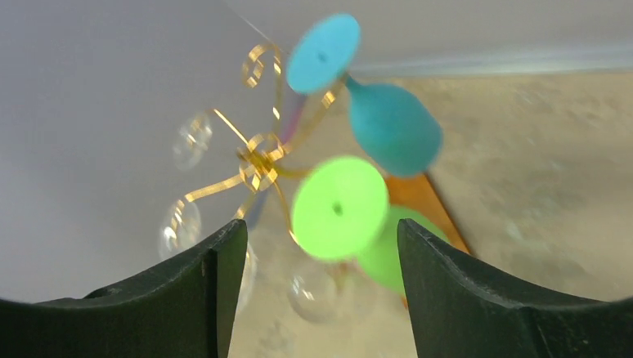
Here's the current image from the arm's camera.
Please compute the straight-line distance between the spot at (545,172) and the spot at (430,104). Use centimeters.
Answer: 22.9 cm
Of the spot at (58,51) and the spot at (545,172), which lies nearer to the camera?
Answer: the spot at (545,172)
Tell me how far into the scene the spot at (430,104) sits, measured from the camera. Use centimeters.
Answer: 62.9 cm
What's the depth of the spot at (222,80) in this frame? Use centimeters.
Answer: 76.2 cm
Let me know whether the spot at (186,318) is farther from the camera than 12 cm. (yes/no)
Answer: no
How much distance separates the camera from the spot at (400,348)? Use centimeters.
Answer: 51.2 cm
